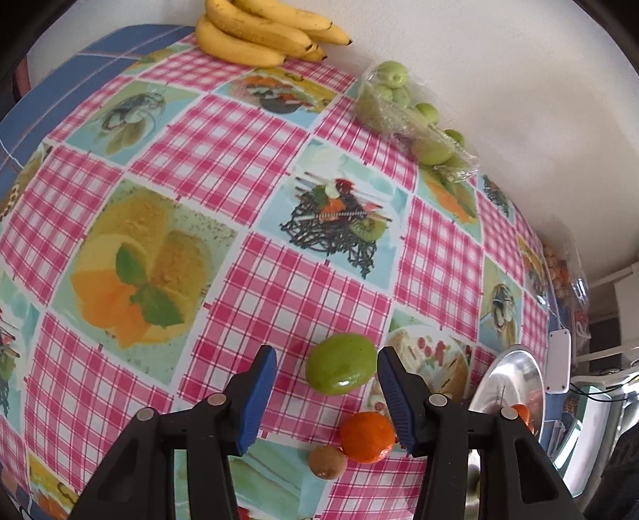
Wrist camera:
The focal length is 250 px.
(1) the depth at the spot at x=171, y=104? Tell me briefly.
Solution: Estimated at 19.2 centimeters.
(2) Is the spot at x=223, y=347 or is the spot at x=437, y=108 the farther one from the camera? Answer in a sentence.
Solution: It would be the spot at x=437, y=108.
(3) Could you check which is nearer to the camera, the spot at x=485, y=328 or the spot at x=121, y=344? Answer in a sentence.
Solution: The spot at x=121, y=344 is in front.
(4) What is the distance between the camera and the spot at x=516, y=213? Answer in a sentence.
Solution: The spot at x=516, y=213 sits about 38.0 centimeters away.
(5) Using depth, how far is the spot at x=223, y=347 from the spot at x=121, y=344? Tell me briefly.
Solution: Around 7.2 centimeters, point to point.
